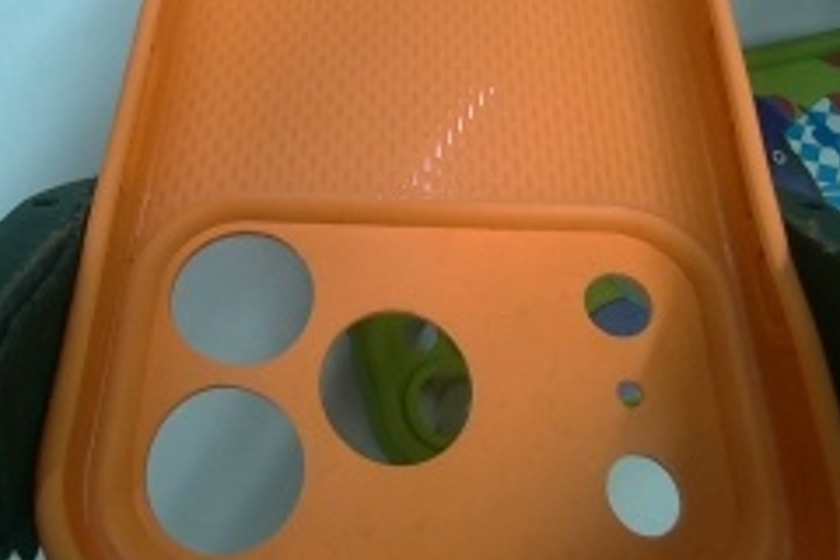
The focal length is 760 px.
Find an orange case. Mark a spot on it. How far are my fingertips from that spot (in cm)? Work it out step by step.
Where the fingertips would meet: at (411, 222), depth ≈ 11.4 cm
Orange case: at (435, 82), depth ≈ 9.9 cm
Ahead = object depth − fingertip depth = 9.9 − 11.4 = -1.5 cm
Right of the fingertips ≈ 0.2 cm
Down from the fingertips ≈ -1.9 cm
Total distance = √(ahead² + right² + down²) = √((-1.5)² + 0.2² + (-1.9)²) = 2.4 cm
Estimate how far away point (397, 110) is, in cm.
9.7
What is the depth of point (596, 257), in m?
0.09
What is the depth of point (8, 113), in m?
0.18
